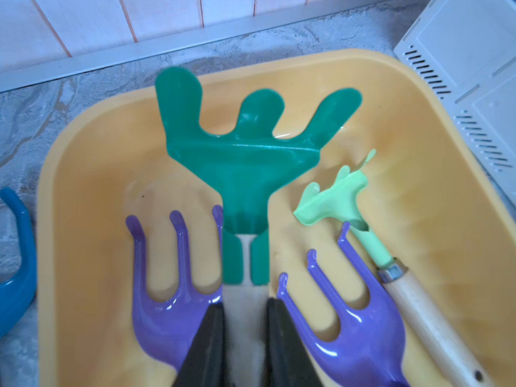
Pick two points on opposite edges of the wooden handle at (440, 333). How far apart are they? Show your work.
True span ≈ 2.1 cm
Opposite edges: (424, 345), (451, 326)
Span in the image = sqrt((451 - 424)^2 + (345 - 326)^2) = 33 px
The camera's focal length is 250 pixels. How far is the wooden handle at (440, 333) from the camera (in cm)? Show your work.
Depth = focal length * true span / span in the image = 250 * 2.1 / 33 = 15.9 cm
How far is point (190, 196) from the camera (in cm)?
19.4
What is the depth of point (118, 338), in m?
0.154
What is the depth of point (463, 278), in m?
0.158
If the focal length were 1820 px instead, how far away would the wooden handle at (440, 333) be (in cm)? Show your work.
Depth = focal length * true span / span in the image = 1820 * 2.1 / 33 = 115.8 cm
